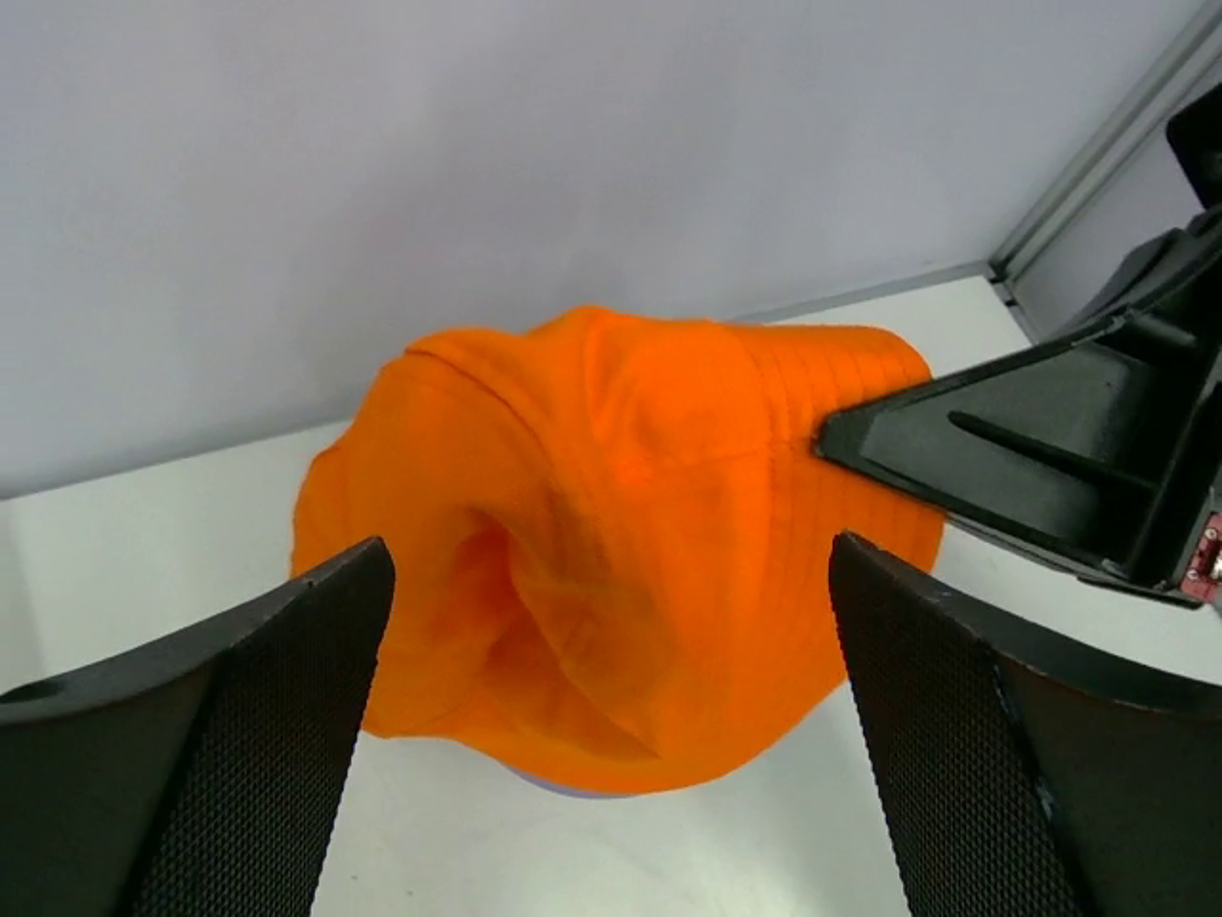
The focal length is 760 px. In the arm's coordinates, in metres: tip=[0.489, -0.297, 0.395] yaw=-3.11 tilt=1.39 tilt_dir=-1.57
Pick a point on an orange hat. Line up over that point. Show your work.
Orange hat: pixel (652, 467)
Going straight down, the gripper lands at: (532, 766)
Gap right in the picture ~ 0.013 m
Gap up in the picture ~ 0.024 m
Picture right, in the arm's axes = (cos(yaw), sin(yaw)) = (cos(-3.11), sin(-3.11)) = (-1.000, -0.032)
Picture up, in the arm's axes = (-sin(yaw), cos(yaw)) = (0.032, -1.000)
Move = gap right * picture right + gap up * picture up = 0.013 * (-1.000, -0.032) + 0.024 * (0.032, -1.000) = (-0.012, -0.024) m
Target = tip + move = (0.489, -0.297) + (-0.012, -0.024) = (0.477, -0.321) m
Distance to move = sqrt((-0.012)**2 + (-0.024)**2) = 0.027 m
Lined up already (within 0.02 m)? 0.027 >= 0.02, so no
